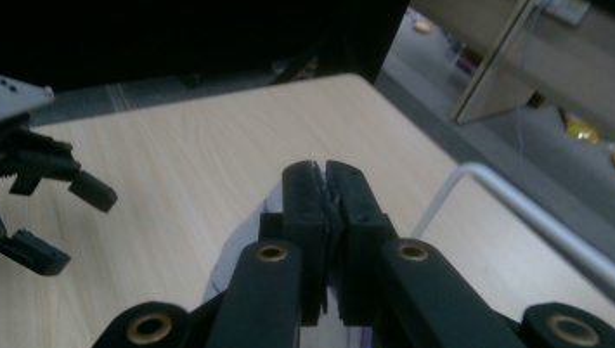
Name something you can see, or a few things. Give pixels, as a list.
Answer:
- cloth (224, 264)

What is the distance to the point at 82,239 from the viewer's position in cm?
36.4

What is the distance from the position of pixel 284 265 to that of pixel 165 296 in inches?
12.70

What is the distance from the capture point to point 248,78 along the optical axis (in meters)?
1.704

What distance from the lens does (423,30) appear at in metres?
2.507

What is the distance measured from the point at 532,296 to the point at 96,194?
47.0 cm

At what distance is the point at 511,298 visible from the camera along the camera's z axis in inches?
17.01

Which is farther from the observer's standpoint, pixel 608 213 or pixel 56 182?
pixel 608 213

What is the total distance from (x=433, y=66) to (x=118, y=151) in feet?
6.779

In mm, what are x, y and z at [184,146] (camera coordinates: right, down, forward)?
(-161, -36, 482)

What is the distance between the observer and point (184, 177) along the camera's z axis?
448 millimetres

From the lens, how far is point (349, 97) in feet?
2.108

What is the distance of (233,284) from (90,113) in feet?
5.005

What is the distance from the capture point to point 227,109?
55.2cm

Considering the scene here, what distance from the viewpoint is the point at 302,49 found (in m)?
1.582

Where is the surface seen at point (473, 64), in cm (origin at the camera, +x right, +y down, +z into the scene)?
(93.3, -61.7, 216.6)

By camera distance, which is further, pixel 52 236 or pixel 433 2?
pixel 433 2

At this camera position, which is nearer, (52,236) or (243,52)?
(52,236)
